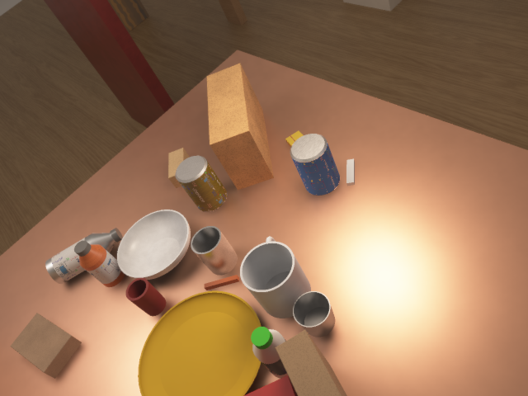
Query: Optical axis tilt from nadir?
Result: 44°
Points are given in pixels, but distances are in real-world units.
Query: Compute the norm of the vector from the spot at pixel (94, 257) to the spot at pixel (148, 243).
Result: 5.0 inches
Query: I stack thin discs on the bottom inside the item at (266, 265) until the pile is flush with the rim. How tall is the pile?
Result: 3.7 inches
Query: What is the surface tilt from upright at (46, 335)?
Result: 90°
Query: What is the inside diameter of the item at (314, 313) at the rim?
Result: 2.4 inches
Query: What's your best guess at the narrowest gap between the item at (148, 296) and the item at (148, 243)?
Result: 0.6 inches
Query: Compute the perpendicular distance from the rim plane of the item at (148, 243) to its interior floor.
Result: 1.7 inches
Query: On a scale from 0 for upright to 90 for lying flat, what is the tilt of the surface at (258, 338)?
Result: 90°
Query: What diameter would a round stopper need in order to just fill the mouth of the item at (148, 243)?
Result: 6.3 inches
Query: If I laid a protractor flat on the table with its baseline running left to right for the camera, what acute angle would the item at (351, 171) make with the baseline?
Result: 83°
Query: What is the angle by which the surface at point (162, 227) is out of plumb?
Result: 54°
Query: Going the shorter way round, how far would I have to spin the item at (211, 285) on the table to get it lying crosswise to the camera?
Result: 5°
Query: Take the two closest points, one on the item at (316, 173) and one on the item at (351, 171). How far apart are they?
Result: 0.6 inches
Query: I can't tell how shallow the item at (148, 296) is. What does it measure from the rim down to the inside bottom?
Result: 2.7 inches
